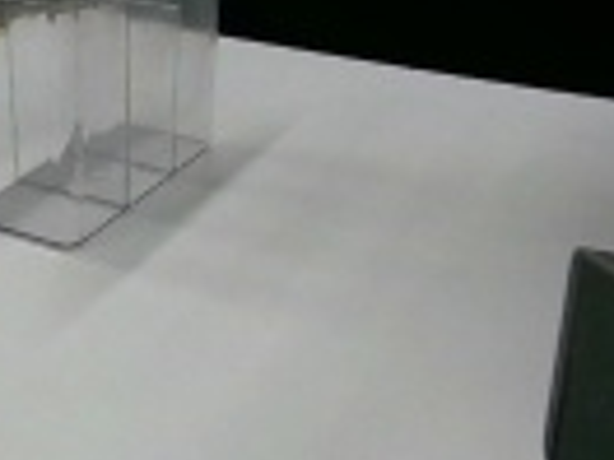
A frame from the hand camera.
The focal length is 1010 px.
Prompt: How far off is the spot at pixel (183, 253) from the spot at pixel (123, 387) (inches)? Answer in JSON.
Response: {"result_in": 3.7}

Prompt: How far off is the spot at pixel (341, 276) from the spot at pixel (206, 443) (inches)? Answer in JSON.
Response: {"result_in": 4.6}

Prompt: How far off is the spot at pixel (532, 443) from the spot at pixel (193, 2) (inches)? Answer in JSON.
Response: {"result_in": 8.9}

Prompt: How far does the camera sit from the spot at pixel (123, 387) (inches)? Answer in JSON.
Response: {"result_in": 12.6}

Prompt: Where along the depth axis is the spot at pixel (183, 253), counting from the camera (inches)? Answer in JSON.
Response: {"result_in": 15.9}

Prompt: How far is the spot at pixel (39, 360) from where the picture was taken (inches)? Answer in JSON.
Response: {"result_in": 12.9}

